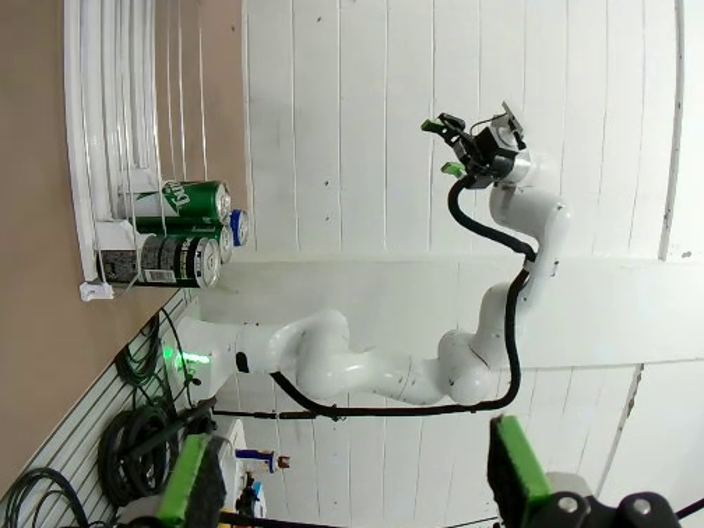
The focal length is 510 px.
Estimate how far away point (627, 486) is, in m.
2.744
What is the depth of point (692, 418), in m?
2.543
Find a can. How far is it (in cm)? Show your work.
Pixel: (189, 200)
Opposite edges: (179, 182), (184, 220)
Size in pixels = sqrt((184 - 179)**2 + (220 - 182)**2) = 38 px
Actual size ~ 4.5 cm
Depth = focal length * actual size / size in pixels = 510 * 4.5 / 38 = 60.4 cm
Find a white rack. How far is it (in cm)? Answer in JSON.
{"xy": [126, 16], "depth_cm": 52.6}
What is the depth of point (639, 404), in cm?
250.8
